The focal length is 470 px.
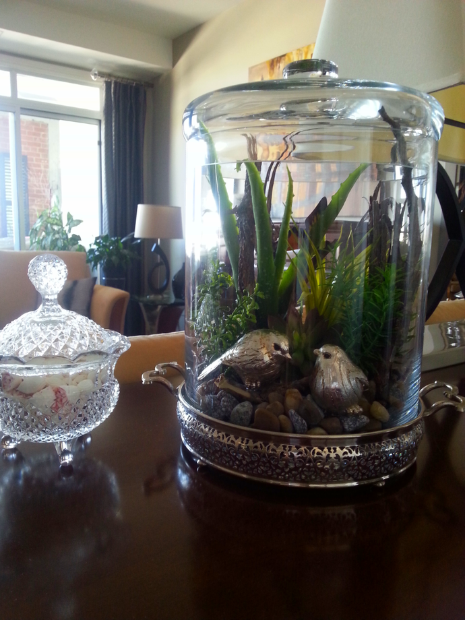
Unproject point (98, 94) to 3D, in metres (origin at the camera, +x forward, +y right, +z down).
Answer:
(4.14, -1.17, -1.90)

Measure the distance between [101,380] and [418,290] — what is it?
1.19ft

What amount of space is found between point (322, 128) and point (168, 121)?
3986 mm

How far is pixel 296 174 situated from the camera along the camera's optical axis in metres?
0.50

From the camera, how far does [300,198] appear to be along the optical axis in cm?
49

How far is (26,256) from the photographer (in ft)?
9.36

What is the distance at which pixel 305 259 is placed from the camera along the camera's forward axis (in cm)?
47

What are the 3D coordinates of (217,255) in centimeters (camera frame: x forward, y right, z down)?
(52, -2, -6)

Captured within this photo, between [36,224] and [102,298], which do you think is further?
[36,224]

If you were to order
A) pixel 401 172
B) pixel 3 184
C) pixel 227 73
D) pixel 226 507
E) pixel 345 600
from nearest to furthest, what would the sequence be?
pixel 345 600 → pixel 226 507 → pixel 401 172 → pixel 227 73 → pixel 3 184

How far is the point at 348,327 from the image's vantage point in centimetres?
47

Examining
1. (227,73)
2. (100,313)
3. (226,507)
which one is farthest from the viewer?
(227,73)

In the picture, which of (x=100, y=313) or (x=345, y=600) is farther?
(x=100, y=313)

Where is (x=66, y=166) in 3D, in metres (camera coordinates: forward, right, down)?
(4.16, -1.46, -1.27)

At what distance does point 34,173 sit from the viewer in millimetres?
4012

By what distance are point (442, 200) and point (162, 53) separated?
12.4ft

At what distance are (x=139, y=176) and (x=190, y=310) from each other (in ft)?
13.0

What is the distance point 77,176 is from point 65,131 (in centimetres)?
39

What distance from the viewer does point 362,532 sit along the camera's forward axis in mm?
387

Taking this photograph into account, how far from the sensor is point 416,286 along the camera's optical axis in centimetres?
52

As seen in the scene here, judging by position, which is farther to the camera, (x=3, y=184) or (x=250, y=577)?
(x=3, y=184)

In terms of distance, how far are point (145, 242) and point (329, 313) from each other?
4.11m

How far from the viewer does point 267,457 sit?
0.43m
